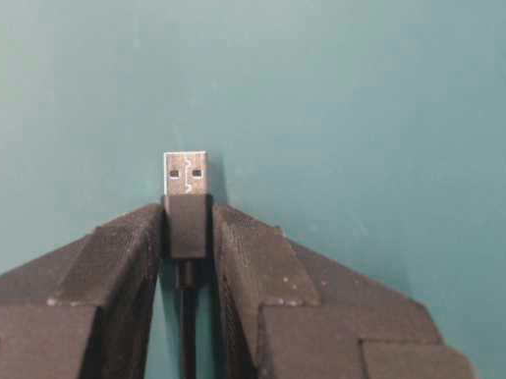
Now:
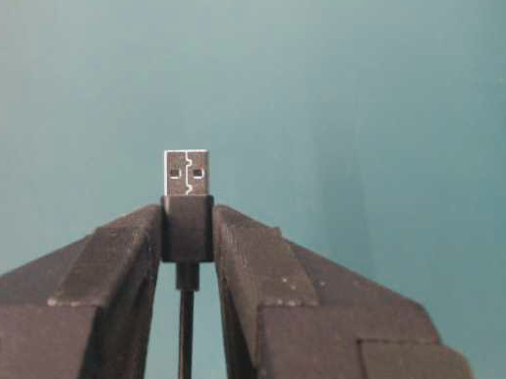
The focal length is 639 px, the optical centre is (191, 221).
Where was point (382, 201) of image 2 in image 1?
out of view
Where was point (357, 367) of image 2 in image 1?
on the gripper
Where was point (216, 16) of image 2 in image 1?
out of view
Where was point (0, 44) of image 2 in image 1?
out of view
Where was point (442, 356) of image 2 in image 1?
on the gripper
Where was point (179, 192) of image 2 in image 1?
moved
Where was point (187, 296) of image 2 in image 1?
moved
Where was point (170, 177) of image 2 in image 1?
moved
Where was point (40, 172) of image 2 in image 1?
out of view
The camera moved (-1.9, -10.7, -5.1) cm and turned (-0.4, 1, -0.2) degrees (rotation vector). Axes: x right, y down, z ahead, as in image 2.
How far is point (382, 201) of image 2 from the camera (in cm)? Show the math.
Match in image 1: out of view, so can't triangulate
Estimated depth: about 20.8 cm
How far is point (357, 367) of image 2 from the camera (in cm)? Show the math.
Match in image 1: it moves with the camera, so can't triangulate
Estimated depth: about 7.0 cm
